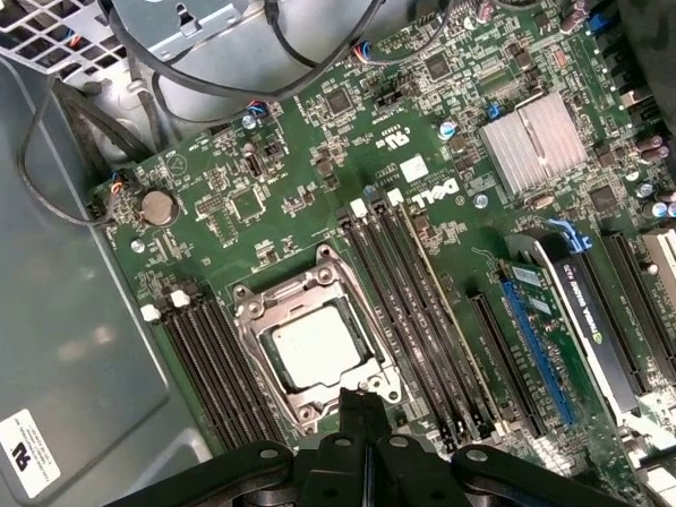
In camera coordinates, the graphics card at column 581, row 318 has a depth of 191 millimetres.
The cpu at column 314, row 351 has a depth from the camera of 266 millimetres.
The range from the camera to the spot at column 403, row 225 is 259 millimetres.
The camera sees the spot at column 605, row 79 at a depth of 251 millimetres.
